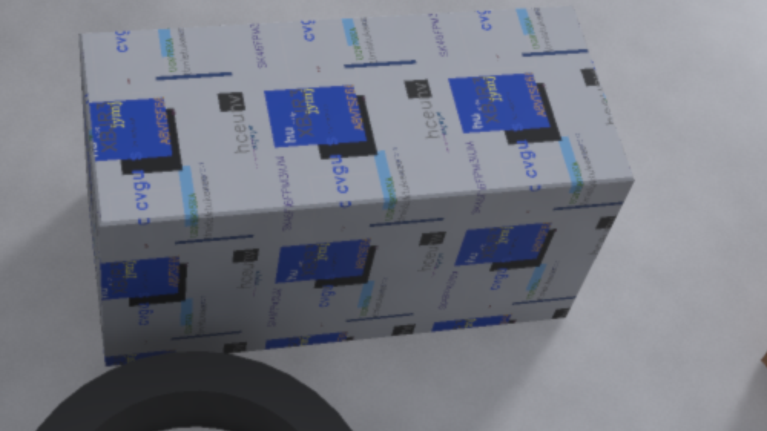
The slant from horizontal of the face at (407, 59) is 0 deg.
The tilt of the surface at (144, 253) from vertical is 0 deg.
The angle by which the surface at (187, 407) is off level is 90 deg.
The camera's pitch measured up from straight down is 35 deg.
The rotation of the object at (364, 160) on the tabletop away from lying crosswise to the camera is 11 deg.
